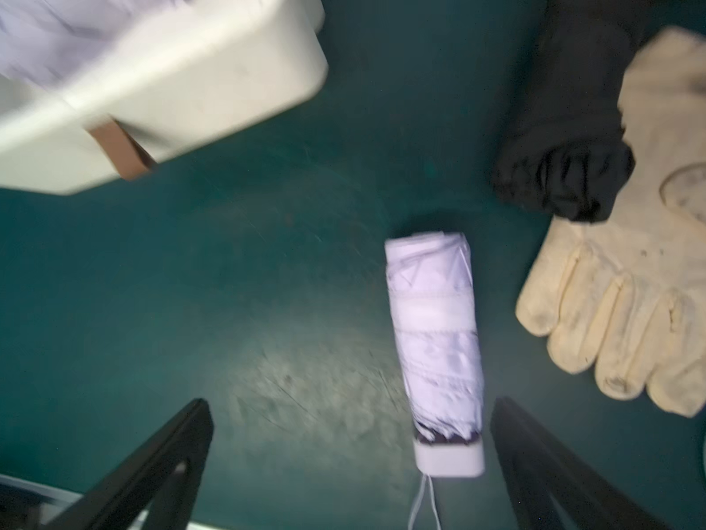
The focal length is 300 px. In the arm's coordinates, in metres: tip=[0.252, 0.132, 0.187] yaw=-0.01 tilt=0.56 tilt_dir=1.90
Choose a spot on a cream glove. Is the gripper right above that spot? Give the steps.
Cream glove: at (659, 276)
Spot straight below the gripper: (392, 327)
Offset right in the image ≈ 0.202 m
Offset up in the image ≈ 0.045 m
Image right, in the arm's axes = (cos(yaw), sin(yaw)) = (cos(-0.01), sin(-0.01)) = (1.000, -0.010)
Image up, in the arm's axes = (-sin(yaw), cos(yaw)) = (0.010, 1.000)
Move = offset right × image right + offset up × image up = 0.202 × (1.000, -0.010) + 0.045 × (0.010, 1.000) = (0.202, 0.043) m
New position = tip + move = (0.252, 0.132) + (0.202, 0.043) = (0.454, 0.175) m
Distance to move = √(0.202² + 0.043²) = 0.207 m
Lined up (within 0.02 m)? 0.207 ≥ 0.02, so no
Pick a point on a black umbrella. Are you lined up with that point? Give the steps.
Black umbrella: at (566, 139)
Spot straight below the gripper: (392, 327)
Offset right in the image ≈ 0.122 m
Offset up in the image ≈ 0.134 m
Image right, in the arm's axes = (cos(yaw), sin(yaw)) = (cos(-0.01), sin(-0.01)) = (1.000, -0.010)
Image up, in the arm's axes = (-sin(yaw), cos(yaw)) = (0.010, 1.000)
Move = offset right × image right + offset up × image up = 0.122 × (1.000, -0.010) + 0.134 × (0.010, 1.000) = (0.123, 0.133) m
New position = tip + move = (0.252, 0.132) + (0.123, 0.133) = (0.375, 0.265) m
Distance to move = √(0.123² + 0.133²) = 0.181 m
Lined up (within 0.02 m)? 0.181 ≥ 0.02, so no
